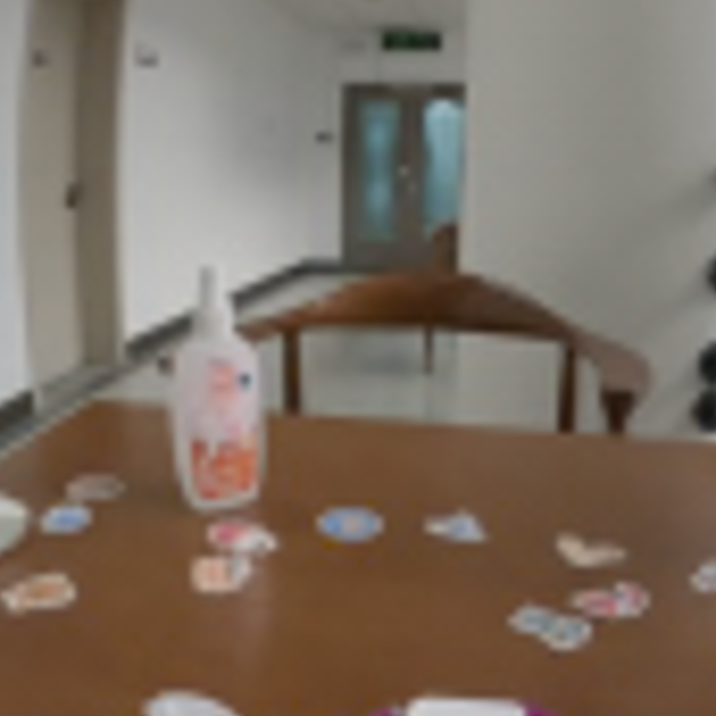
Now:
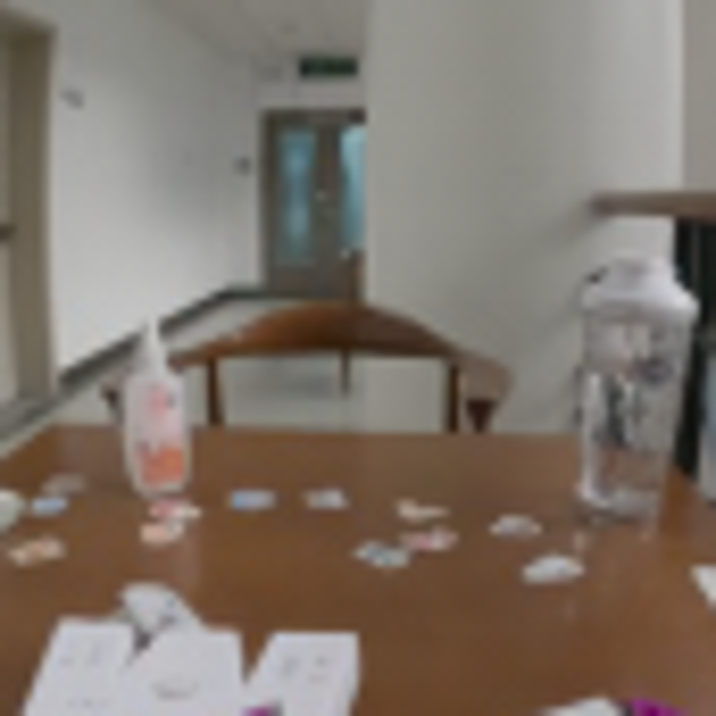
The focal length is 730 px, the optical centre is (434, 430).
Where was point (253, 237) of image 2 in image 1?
[336, 210]
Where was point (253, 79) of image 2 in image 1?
[335, 50]
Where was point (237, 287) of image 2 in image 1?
[315, 261]
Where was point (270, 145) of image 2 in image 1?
[352, 118]
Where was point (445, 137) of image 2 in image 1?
[557, 96]
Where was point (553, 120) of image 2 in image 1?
[677, 83]
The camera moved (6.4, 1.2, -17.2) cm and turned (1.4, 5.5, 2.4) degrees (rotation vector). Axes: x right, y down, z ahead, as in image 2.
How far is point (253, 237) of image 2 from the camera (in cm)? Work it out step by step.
Match in image 1: (336, 210)
Lens distortion: too large to triangulate
Estimated depth ≈ 719.8 cm
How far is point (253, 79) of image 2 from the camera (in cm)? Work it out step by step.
Match in image 1: (335, 50)
Lens distortion: too large to triangulate
Estimated depth ≈ 676.5 cm
